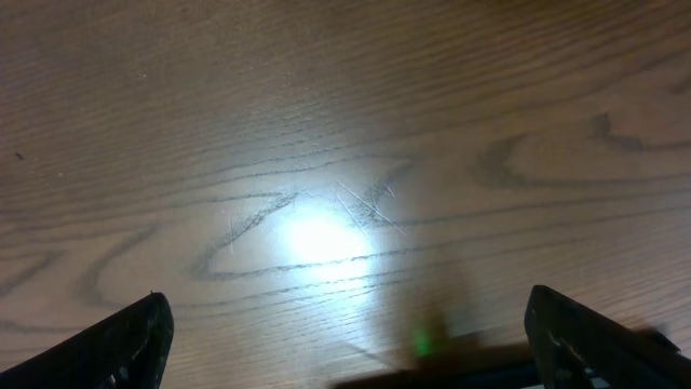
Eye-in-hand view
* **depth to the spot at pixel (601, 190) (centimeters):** 25.4
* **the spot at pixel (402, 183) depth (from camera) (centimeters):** 25.1
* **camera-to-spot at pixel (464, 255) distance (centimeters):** 27.3
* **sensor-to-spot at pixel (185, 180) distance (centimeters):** 25.0
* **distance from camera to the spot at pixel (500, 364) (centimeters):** 31.4
